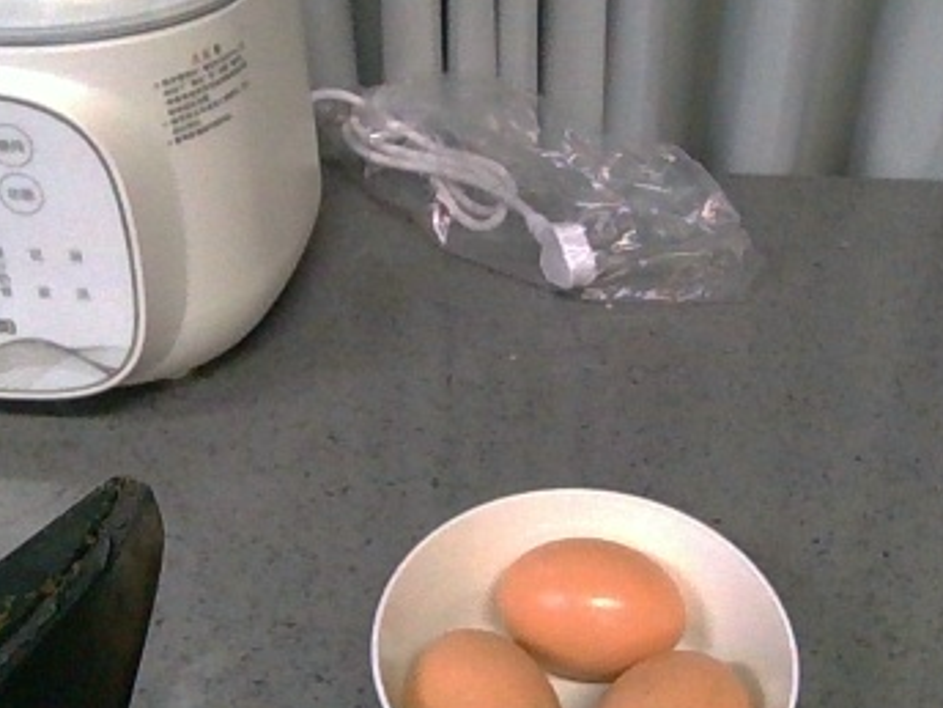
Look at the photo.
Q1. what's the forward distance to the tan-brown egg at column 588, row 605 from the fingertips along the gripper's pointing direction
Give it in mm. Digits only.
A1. 153

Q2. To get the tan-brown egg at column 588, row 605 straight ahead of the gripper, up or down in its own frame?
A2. down

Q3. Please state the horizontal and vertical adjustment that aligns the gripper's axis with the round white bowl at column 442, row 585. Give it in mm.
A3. left by 25 and down by 183

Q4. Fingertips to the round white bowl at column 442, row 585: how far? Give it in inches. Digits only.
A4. 9.8

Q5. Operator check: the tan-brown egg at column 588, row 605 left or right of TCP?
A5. right

